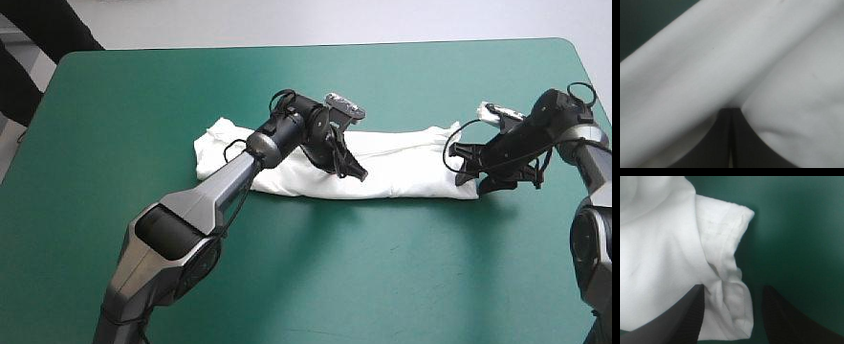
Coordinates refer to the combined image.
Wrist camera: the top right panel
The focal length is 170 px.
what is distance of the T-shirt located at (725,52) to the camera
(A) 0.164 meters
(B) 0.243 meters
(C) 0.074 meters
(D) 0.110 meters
D
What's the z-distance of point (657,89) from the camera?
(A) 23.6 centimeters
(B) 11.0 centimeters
B
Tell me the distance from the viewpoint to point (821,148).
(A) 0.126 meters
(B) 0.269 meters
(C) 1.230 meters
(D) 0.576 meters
A
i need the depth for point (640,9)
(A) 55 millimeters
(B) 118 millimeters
B
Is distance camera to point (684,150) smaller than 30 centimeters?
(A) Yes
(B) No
A
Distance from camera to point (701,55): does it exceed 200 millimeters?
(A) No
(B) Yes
A
